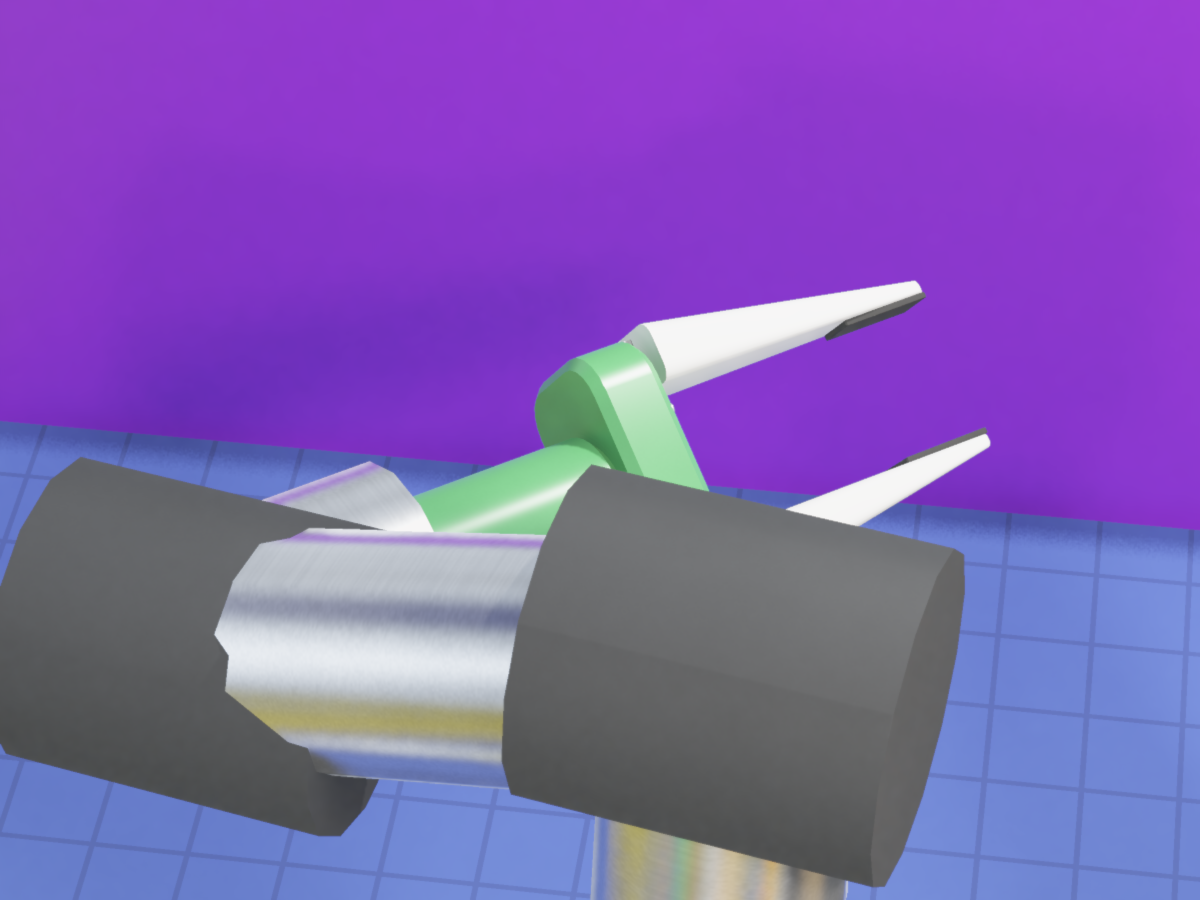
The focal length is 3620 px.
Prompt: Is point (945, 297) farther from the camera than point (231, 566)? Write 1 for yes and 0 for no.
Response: 1

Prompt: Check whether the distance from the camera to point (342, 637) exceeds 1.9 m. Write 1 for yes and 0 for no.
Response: 0

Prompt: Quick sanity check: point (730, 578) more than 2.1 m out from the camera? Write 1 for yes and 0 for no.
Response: 0

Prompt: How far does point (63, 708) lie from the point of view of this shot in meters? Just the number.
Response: 1.107

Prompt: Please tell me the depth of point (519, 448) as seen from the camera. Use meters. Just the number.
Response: 1.630

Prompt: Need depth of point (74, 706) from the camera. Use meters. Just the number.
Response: 1.105

